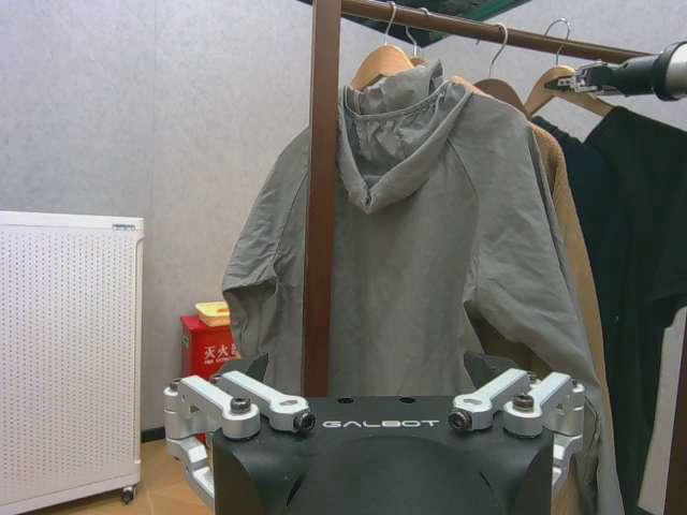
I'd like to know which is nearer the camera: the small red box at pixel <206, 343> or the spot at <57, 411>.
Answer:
spot at <57, 411>
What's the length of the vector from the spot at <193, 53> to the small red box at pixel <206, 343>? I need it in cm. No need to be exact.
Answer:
125
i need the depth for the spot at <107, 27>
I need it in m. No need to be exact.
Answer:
1.51
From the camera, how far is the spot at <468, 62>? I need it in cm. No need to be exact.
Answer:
187
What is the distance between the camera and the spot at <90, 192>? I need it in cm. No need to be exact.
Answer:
155
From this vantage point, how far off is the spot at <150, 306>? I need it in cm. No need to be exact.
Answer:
169
